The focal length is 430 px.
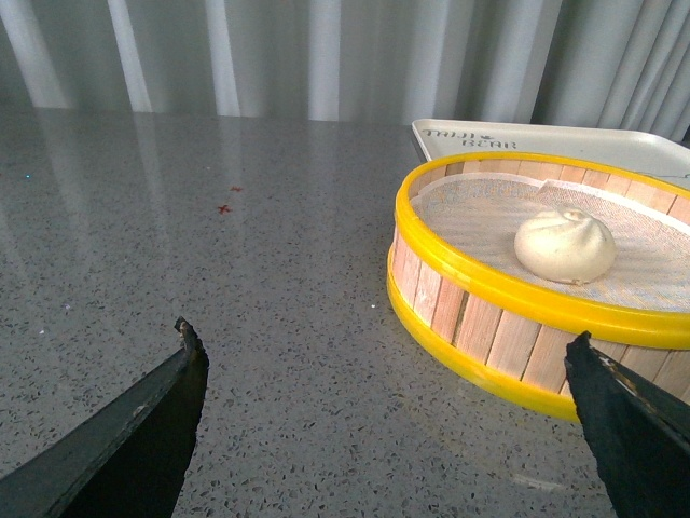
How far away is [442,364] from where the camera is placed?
248 millimetres

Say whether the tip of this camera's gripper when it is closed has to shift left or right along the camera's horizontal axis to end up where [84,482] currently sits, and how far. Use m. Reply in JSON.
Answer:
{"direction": "left", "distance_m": 0.045}

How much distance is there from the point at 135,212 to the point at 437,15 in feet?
1.652

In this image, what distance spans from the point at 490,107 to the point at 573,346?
27.43 inches

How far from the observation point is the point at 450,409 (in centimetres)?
22.1

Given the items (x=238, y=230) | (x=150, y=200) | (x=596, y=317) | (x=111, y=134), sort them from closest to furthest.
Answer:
1. (x=596, y=317)
2. (x=238, y=230)
3. (x=150, y=200)
4. (x=111, y=134)

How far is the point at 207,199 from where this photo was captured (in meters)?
0.424

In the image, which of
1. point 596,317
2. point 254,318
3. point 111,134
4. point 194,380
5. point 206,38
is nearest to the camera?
point 194,380

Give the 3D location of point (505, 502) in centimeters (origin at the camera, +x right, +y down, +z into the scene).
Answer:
(6.8, 10.1, 18.1)

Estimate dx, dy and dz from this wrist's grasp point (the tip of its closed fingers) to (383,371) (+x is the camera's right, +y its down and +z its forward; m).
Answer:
(0.013, 0.038, 0.139)

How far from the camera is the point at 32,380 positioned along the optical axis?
224 millimetres

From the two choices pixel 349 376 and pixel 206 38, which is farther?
pixel 206 38

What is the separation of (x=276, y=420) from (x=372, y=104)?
60.6cm

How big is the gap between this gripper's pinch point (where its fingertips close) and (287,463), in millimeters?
117

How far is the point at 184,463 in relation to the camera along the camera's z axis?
0.290 feet

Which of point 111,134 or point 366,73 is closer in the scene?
point 111,134

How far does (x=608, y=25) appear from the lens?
2.052 feet

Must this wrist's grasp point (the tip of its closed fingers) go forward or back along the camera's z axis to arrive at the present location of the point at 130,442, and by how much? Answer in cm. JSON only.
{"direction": "back", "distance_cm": 3.3}

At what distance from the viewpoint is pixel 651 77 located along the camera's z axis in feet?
2.190

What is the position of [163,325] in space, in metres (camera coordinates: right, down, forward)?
(-0.112, 0.037, 0.264)

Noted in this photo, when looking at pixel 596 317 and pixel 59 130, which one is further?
pixel 59 130

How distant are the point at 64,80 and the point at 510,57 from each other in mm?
694

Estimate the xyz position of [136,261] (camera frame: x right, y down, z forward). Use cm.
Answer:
(-15.7, -0.3, 32.3)

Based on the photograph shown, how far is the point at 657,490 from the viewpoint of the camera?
0.075 m

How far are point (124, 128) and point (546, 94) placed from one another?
2.196 ft

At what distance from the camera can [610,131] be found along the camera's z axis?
69.1cm

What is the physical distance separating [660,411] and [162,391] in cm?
8.9
